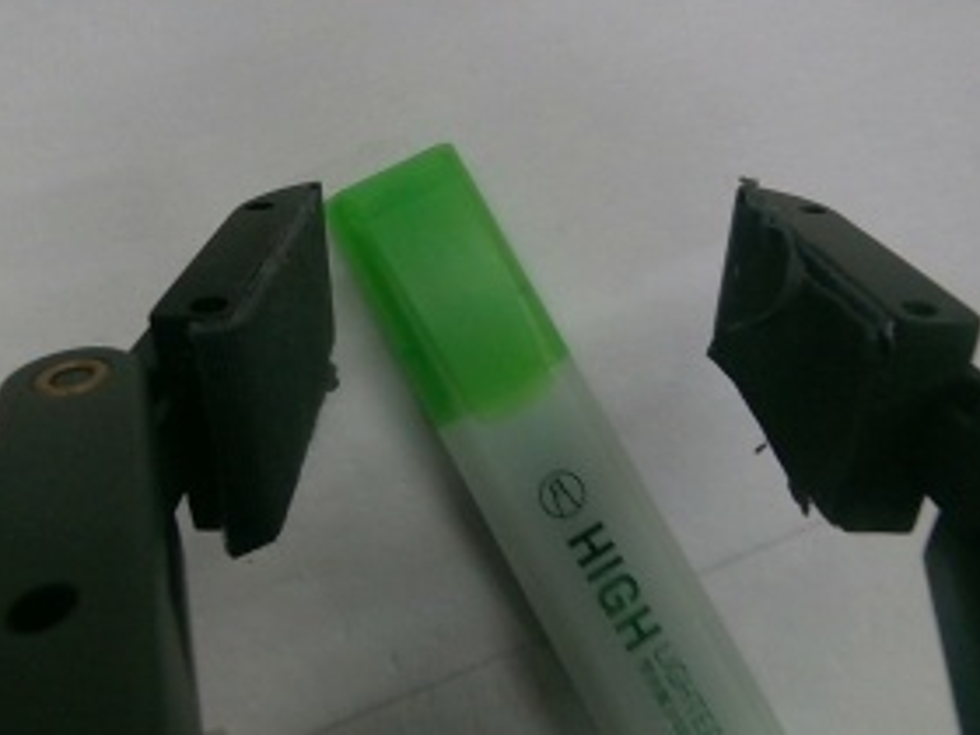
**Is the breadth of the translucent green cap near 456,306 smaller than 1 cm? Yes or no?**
No

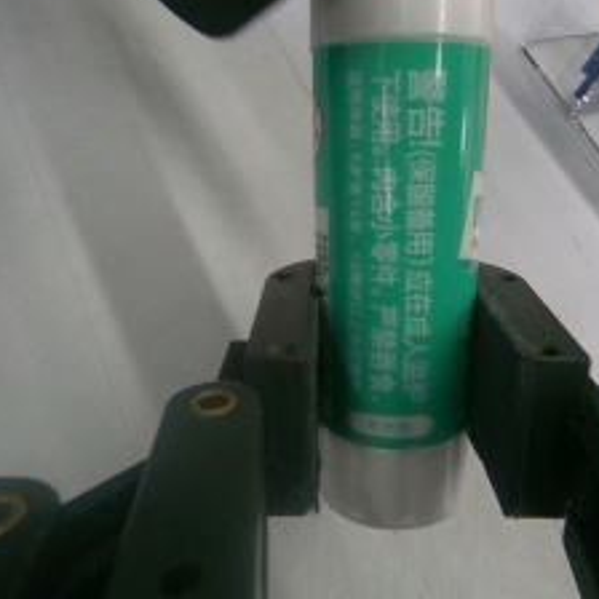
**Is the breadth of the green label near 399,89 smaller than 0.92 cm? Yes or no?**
No

